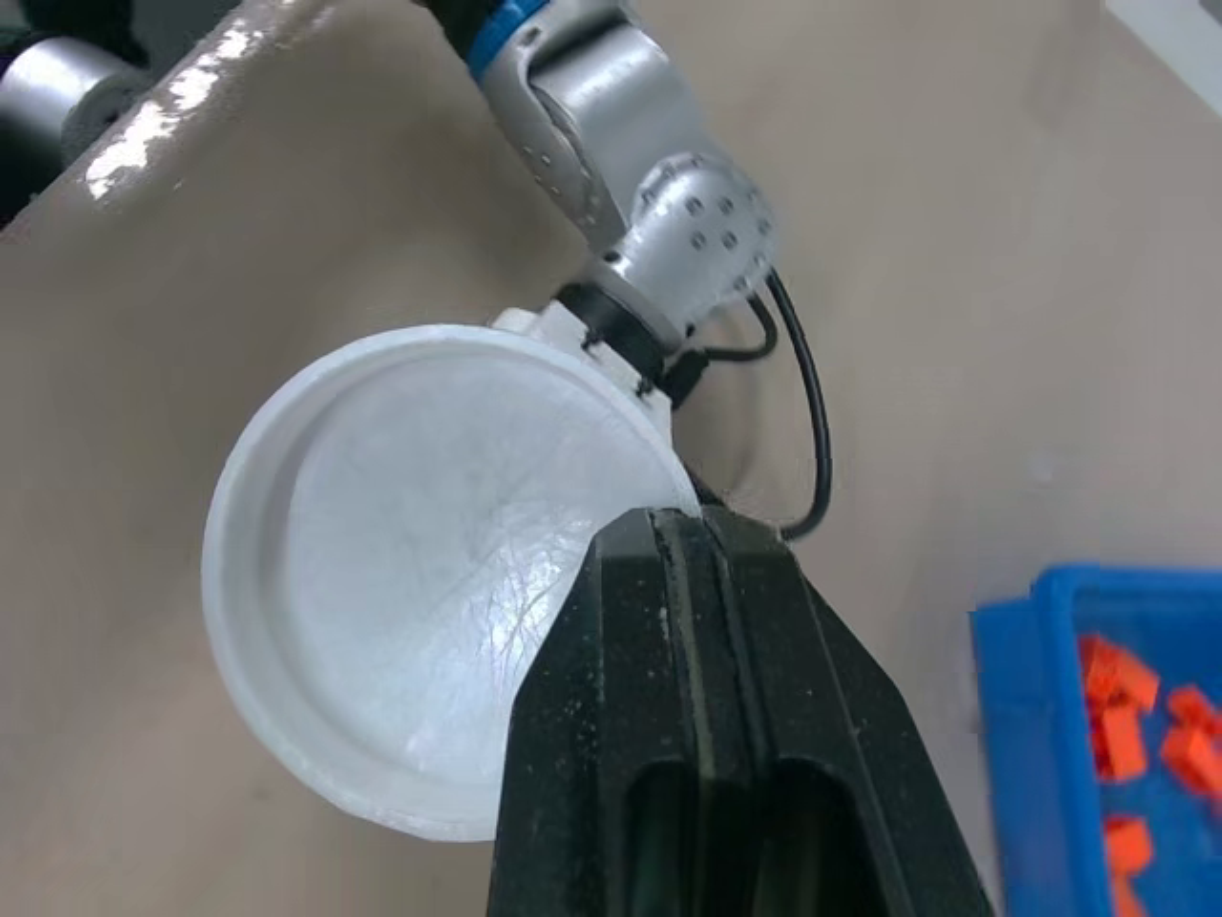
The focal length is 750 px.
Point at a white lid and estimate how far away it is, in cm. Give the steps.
Location: (413, 497)
Opposite edges: (285, 764), (549, 348)
Apparent size = √((549 − 285)² + (764 − 348)²) = 493 px
Actual size ≈ 6.5 cm
Distance from the camera = focal length × actual size / apparent size = 750 × 6.5 / 493 = 9.9 cm
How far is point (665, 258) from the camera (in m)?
0.232
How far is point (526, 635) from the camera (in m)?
0.108
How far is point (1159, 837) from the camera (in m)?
0.362
